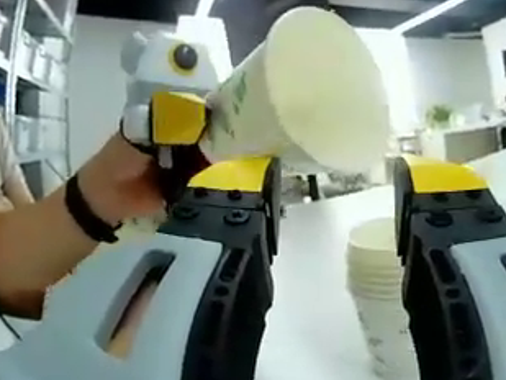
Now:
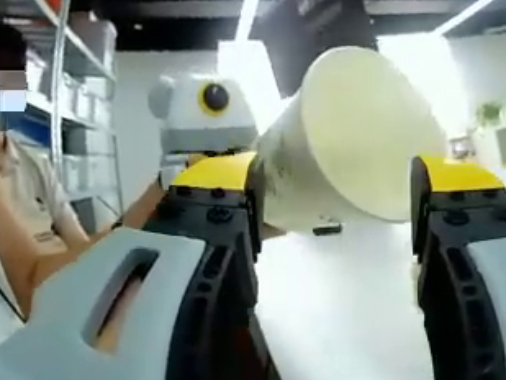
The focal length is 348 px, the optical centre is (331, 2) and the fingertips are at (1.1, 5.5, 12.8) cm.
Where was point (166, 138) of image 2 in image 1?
[133, 90]
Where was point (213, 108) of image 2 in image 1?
[182, 67]
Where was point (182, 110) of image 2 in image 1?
[152, 66]
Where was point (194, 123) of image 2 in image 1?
[163, 78]
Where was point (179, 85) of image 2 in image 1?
[151, 43]
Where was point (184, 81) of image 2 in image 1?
[156, 39]
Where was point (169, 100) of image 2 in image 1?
[140, 56]
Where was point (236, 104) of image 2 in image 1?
[204, 65]
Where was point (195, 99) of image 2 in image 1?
[166, 56]
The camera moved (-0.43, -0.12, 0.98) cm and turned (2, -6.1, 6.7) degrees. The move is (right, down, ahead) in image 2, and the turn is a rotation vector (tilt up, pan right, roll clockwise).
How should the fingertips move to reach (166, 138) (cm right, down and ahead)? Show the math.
Match in image 1: (133, 90)
Lens distortion: too large to triangulate
Estimated depth ~ 22.4 cm
Right of the camera ~ -12.3 cm
Down from the camera ~ 10.1 cm
Offset = (right, down, depth) - fingertips = (-12.3, 10.1, 22.4) - (1.1, 5.5, 12.8) = (-13.4, 4.6, 9.6) cm
Would the fingertips close on that exact spot? no
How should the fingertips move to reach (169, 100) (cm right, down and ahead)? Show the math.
Match in image 1: (140, 56)
Lens distortion: too large to triangulate
Estimated depth ~ 24.0 cm
Right of the camera ~ -12.5 cm
Down from the camera ~ 7.6 cm
Offset = (right, down, depth) - fingertips = (-12.5, 7.6, 24.0) - (1.1, 5.5, 12.8) = (-13.6, 2.1, 11.2) cm
Would the fingertips close on that exact spot? no
